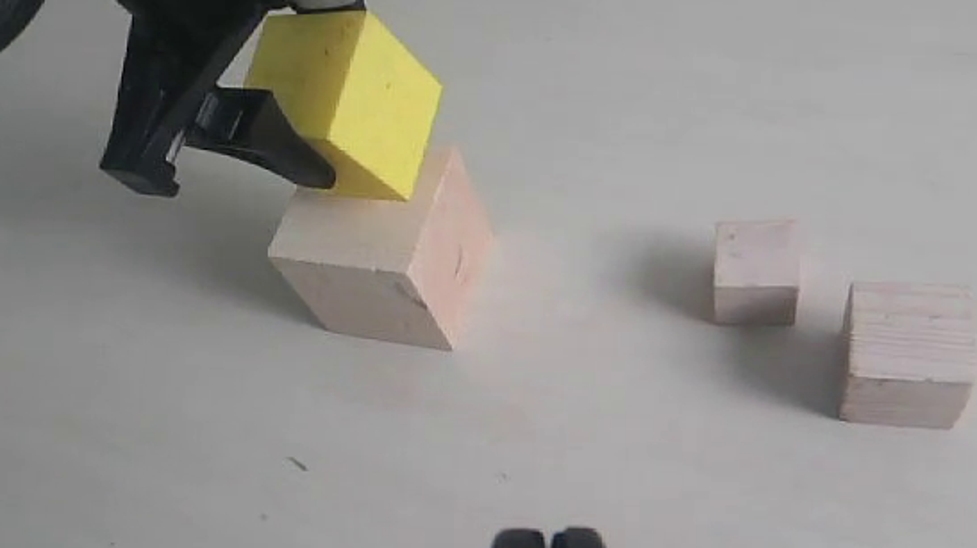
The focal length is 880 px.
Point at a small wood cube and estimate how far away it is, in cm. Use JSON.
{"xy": [910, 332], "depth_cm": 38.5}
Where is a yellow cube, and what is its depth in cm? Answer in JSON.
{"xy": [350, 90], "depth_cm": 37.3}
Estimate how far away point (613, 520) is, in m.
0.427
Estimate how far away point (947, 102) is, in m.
0.500
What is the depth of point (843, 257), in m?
0.467
